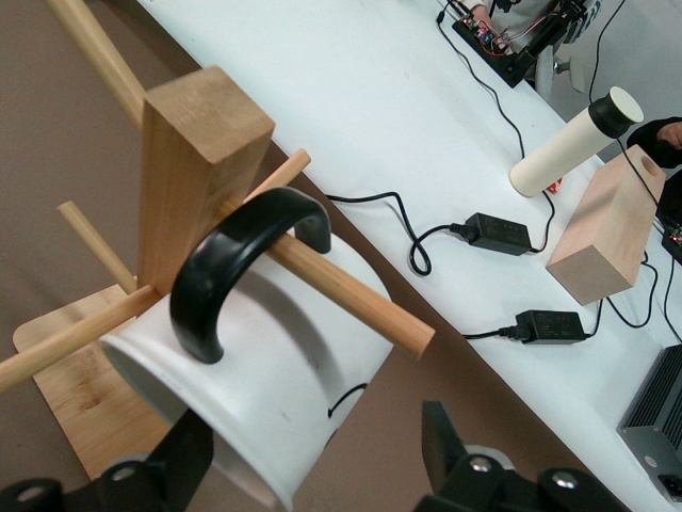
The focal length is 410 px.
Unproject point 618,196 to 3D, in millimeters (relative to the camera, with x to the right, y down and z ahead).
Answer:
(479, -111, 716)

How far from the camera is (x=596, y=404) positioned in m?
0.612

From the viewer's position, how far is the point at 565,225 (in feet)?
2.527

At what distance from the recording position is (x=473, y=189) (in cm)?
69.8

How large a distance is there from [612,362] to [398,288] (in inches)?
16.20

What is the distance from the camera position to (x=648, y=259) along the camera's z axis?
846 millimetres

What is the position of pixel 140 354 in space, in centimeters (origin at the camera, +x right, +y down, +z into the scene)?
(-6.2, 2.8, 12.4)

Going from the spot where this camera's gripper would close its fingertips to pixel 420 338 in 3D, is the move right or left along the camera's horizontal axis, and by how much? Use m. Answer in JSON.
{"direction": "right", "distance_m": 0.030}

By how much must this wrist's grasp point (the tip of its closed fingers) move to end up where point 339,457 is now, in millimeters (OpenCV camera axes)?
(5, 137, 252)

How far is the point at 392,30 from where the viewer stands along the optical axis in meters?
0.799

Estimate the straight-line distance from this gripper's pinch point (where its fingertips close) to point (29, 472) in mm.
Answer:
291

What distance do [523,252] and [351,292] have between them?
62.1 centimetres

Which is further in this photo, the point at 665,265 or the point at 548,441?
the point at 665,265

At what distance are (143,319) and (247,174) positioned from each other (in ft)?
0.208

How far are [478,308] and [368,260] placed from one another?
0.185 meters

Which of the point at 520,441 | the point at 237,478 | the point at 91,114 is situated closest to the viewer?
the point at 237,478

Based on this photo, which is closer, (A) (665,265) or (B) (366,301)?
(B) (366,301)

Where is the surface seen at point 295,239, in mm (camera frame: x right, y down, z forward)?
(-15, -6, 125)

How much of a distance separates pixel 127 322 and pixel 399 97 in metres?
0.640

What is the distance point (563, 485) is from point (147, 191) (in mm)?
142

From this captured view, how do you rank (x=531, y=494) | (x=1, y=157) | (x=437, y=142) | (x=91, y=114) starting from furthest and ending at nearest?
(x=437, y=142) > (x=91, y=114) > (x=1, y=157) > (x=531, y=494)

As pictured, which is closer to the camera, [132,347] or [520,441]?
[132,347]

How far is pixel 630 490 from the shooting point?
22.43 inches

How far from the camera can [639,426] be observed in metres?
0.585

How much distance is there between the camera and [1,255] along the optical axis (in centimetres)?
36.3

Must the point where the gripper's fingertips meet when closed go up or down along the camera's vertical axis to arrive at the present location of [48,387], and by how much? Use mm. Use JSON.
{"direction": "down", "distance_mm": 41}

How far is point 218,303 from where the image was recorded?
110mm
